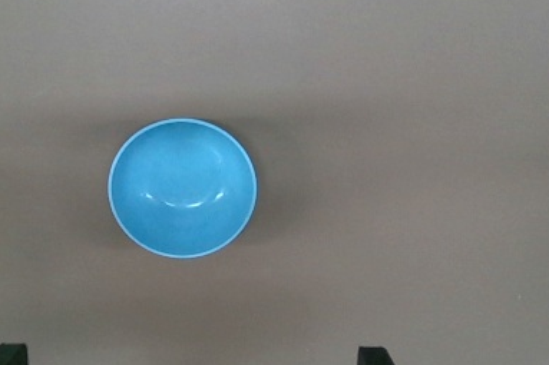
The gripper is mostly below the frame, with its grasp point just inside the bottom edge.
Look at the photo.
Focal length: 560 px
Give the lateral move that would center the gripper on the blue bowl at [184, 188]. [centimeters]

3.7 cm to the left or so.

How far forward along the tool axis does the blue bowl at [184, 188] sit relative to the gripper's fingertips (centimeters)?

Close to 38.6 cm.

